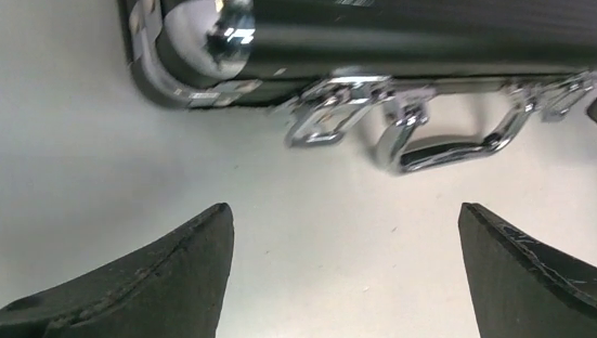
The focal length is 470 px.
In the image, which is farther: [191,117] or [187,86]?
[191,117]

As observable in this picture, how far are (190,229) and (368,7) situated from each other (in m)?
0.078

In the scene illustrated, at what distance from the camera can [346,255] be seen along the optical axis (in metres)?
0.200

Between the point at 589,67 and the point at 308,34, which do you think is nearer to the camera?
the point at 308,34

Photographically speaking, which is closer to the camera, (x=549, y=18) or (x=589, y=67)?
(x=549, y=18)

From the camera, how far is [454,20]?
0.154 meters

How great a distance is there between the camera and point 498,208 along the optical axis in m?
0.265

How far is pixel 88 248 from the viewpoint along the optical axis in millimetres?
148

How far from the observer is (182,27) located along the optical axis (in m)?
0.112

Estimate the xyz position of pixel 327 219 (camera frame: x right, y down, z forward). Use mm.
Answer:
(13, 21, 197)

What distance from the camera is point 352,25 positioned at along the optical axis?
129 millimetres

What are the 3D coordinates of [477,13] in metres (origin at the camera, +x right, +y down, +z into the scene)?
(0.065, -0.057, 0.162)

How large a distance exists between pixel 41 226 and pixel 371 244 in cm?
12.6

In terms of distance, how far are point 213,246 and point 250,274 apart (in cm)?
4.8

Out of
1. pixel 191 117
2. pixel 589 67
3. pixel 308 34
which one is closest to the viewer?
pixel 308 34

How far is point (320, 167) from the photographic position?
0.650 ft

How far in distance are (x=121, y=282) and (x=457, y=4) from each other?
13.4cm

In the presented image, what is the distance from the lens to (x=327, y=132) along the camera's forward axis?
0.182 meters

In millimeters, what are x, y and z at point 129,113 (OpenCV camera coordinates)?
(-55, -18, 159)

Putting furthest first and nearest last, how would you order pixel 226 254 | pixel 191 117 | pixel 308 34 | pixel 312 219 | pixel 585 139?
1. pixel 585 139
2. pixel 312 219
3. pixel 191 117
4. pixel 226 254
5. pixel 308 34

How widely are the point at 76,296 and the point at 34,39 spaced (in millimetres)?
98

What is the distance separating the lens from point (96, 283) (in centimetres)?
8.9

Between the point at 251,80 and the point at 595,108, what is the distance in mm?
227
